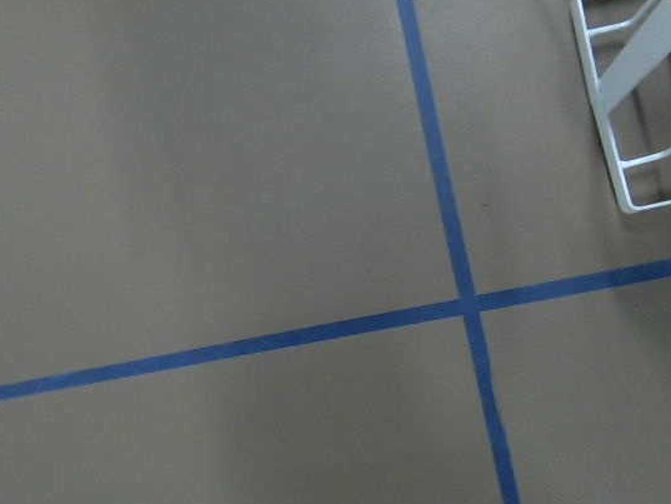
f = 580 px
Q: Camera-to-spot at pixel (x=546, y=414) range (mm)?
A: 330 mm
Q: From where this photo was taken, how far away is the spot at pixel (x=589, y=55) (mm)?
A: 330 mm
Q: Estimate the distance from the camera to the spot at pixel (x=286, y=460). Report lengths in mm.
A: 349 mm
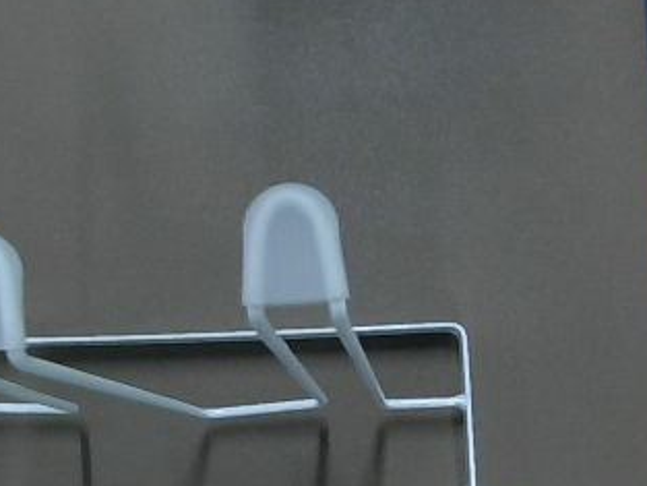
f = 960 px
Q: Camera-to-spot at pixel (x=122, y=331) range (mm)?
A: 343 mm
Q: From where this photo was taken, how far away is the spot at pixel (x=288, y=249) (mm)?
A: 189 mm
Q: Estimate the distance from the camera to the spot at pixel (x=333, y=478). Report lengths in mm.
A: 328 mm
